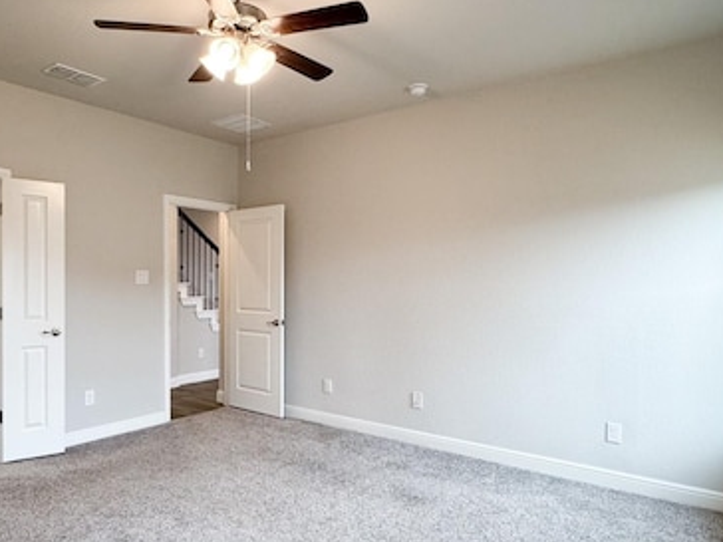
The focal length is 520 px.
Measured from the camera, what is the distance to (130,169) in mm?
4513

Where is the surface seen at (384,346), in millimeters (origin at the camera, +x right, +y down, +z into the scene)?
(175, 671, 4512)

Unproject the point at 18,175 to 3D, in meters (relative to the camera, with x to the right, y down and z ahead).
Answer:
(-2.61, -0.72, 3.75)

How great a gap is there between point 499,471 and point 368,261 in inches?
78.5

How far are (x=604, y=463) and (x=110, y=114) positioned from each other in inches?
183

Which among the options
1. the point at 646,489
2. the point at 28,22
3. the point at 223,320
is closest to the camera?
the point at 28,22

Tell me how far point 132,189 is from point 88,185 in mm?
409

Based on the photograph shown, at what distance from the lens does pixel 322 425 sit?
15.6 feet

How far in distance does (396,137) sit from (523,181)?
46.0 inches

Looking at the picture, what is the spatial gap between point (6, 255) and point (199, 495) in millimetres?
2250

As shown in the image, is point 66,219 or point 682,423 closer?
point 682,423

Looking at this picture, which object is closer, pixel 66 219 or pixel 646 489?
pixel 646 489

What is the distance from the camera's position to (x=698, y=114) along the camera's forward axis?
3375 mm

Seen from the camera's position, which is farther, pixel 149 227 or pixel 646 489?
pixel 149 227

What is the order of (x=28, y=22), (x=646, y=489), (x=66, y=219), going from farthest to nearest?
(x=66, y=219) > (x=646, y=489) > (x=28, y=22)

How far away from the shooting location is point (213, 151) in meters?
5.33

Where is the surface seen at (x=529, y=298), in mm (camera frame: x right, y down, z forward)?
(1174, 217, 3859)

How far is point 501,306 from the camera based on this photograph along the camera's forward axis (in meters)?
3.96

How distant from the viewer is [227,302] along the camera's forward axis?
5.46 m

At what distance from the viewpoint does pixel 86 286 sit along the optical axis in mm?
4138

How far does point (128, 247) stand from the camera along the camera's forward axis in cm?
447

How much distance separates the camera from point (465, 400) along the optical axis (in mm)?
4076

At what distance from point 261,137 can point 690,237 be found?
12.3 ft
